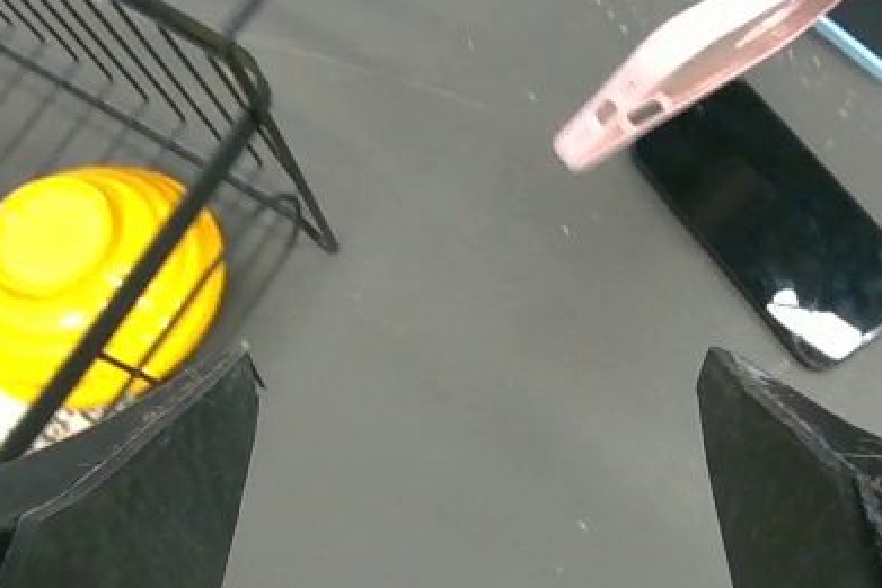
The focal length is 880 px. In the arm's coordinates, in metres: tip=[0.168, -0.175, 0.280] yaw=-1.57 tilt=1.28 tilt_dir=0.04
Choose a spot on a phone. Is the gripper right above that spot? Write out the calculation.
Phone: pixel (774, 217)
Going straight down, the gripper lands at: (552, 540)
Gap right in the picture ~ 0.111 m
Gap up in the picture ~ 0.147 m
Picture right, in the arm's axes = (cos(yaw), sin(yaw)) = (cos(-1.57), sin(-1.57)) = (0.001, -1.000)
Picture up, in the arm's axes = (-sin(yaw), cos(yaw)) = (1.000, 0.001)
Move = gap right * picture right + gap up * picture up = 0.111 * (0.001, -1.000) + 0.147 * (1.000, 0.001) = (0.147, -0.111) m
Goal = tip + move = (0.168, -0.175) + (0.147, -0.111) = (0.315, -0.286) m
Distance to move = sqrt(0.147**2 + (-0.111)**2) = 0.184 m
Lined up (within 0.02 m)? 0.184 >= 0.02, so no
